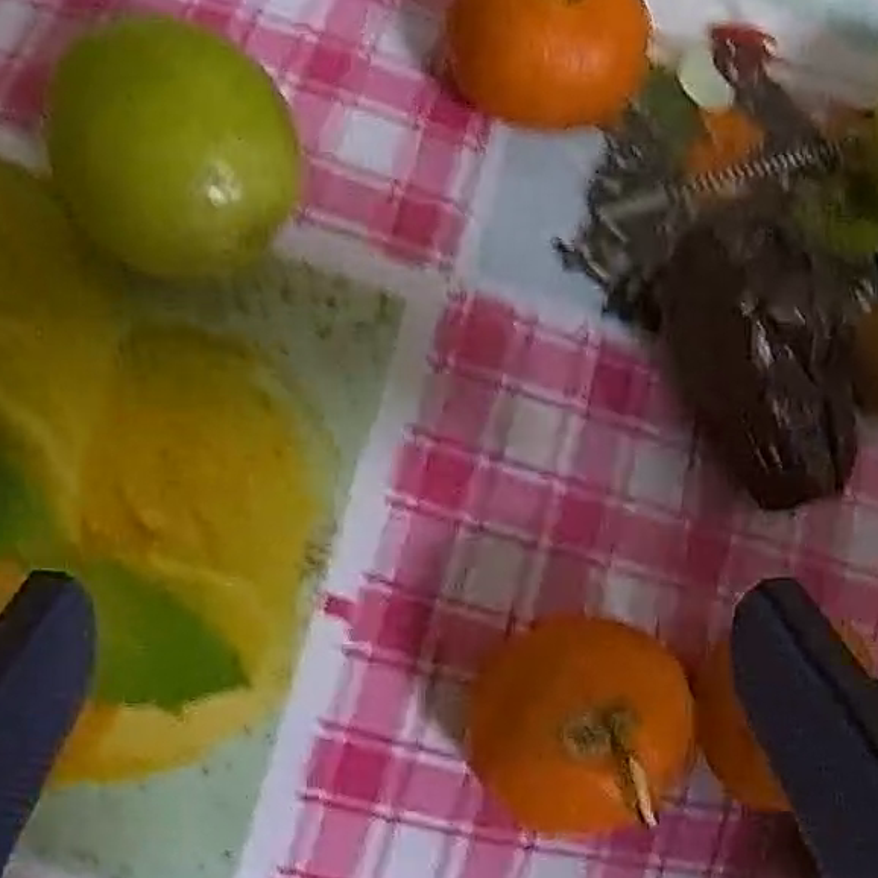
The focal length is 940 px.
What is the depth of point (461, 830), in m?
0.140
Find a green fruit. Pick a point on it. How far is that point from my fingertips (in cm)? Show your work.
Where the fingertips would meet: pixel (404, 566), depth ≈ 13.1 cm
Green fruit: pixel (173, 146), depth ≈ 13.2 cm
Forward = object depth − fingertip depth = 13.2 − 13.1 = 0.1 cm
Right of the fingertips ≈ -3.4 cm
Down from the fingertips ≈ -6.1 cm
Distance = √(forward² + right² + down²) = √(0.1² + (-3.4)² + (-6.1)²) = 7.0 cm
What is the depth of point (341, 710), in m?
0.142
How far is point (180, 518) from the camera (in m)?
0.146
